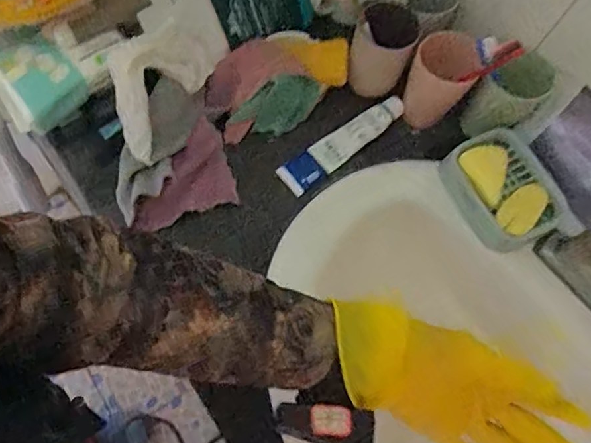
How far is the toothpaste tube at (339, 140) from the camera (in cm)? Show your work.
Opposite edges: (285, 186), (401, 101)
Physical size ≈ 17.5 cm
Apparent size = sqrt((401 - 285)^2 + (186 - 101)^2) = 144 px
Focal length ≈ 530 px
Depth = focal length * physical size / apparent size = 530 * 17.5 / 144 = 64.4 cm
